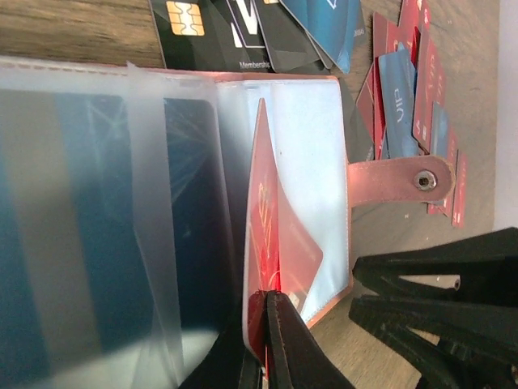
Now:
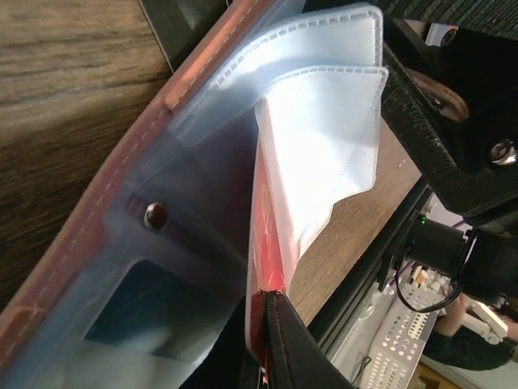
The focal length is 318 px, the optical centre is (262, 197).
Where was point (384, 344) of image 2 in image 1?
out of view
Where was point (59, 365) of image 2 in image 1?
out of view
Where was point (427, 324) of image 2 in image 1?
out of view
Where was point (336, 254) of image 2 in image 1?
[394, 374]
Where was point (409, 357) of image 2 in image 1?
out of view
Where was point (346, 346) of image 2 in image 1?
out of view
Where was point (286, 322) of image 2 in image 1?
on the gripper
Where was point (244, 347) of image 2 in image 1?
on the gripper
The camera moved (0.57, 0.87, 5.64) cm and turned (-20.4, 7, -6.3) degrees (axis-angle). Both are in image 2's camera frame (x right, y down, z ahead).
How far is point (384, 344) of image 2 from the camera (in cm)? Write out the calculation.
In image 1: out of view, so can't triangulate
Depth by eye ≈ 61.9 cm
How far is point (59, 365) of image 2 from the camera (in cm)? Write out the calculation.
In image 1: out of view, so can't triangulate
Depth by eye ≈ 6.1 cm
